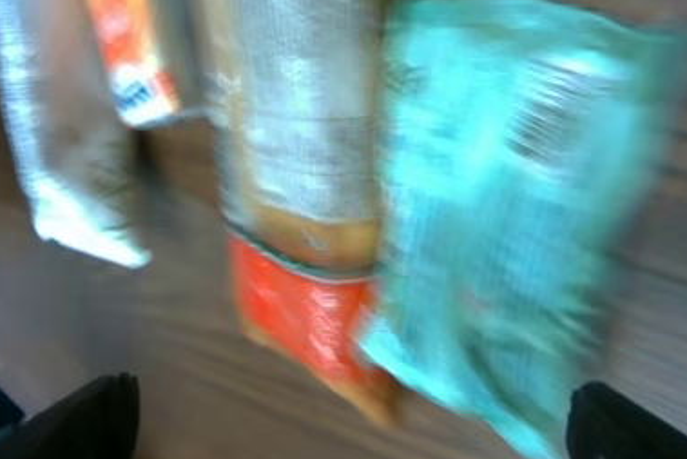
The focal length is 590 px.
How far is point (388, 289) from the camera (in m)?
0.180
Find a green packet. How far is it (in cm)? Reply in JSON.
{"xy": [533, 87], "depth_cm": 14.4}
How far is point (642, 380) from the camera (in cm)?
17.1
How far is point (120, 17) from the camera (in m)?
0.242
